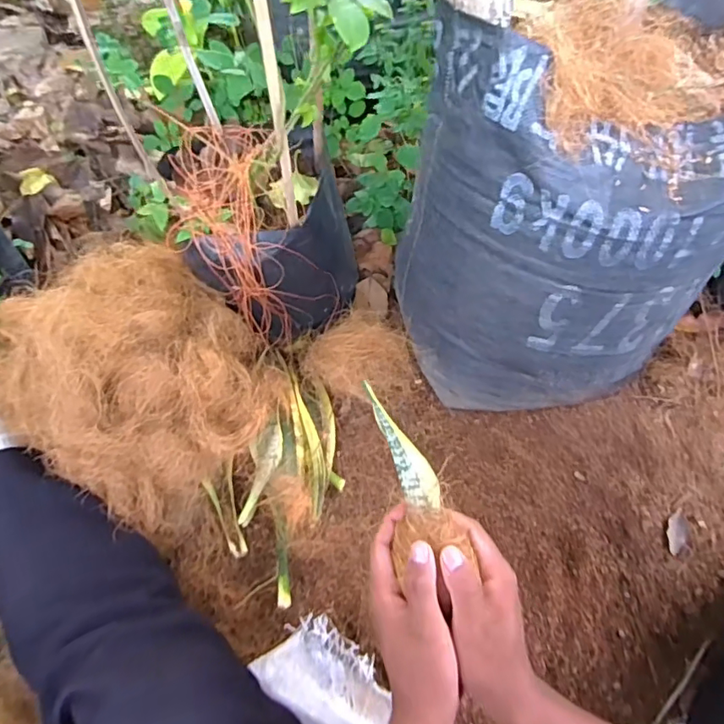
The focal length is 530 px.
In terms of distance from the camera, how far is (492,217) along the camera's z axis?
0.520 metres

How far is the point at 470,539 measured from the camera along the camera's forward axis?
417 millimetres

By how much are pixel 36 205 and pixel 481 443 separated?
0.769m

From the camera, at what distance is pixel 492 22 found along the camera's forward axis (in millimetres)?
440

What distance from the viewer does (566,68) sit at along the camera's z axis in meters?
0.434

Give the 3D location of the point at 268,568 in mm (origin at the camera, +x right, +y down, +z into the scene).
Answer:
(-109, 242, 620)

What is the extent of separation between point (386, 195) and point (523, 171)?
1.067 ft

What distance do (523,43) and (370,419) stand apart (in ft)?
1.489

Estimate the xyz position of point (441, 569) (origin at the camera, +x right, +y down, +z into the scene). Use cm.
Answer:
(5.8, 15.2, 38.7)

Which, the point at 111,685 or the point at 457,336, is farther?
the point at 457,336

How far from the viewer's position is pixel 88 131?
0.909 metres

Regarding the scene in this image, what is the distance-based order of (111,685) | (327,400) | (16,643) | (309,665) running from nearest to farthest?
1. (111,685)
2. (16,643)
3. (309,665)
4. (327,400)

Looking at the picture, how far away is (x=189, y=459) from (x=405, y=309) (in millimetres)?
337

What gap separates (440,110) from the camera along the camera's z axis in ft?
1.751

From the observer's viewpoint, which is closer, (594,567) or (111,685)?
(111,685)

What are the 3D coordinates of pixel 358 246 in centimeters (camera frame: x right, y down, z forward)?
(-0.6, -17.7, 81.2)

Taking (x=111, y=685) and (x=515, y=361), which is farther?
(x=515, y=361)

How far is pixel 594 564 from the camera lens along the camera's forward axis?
0.619 m

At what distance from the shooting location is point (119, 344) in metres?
0.567

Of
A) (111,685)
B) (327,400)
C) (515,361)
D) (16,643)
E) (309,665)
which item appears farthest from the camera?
(327,400)

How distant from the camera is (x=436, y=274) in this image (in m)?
0.623

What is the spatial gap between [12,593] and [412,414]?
0.480 m

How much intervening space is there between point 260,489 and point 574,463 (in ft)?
1.307
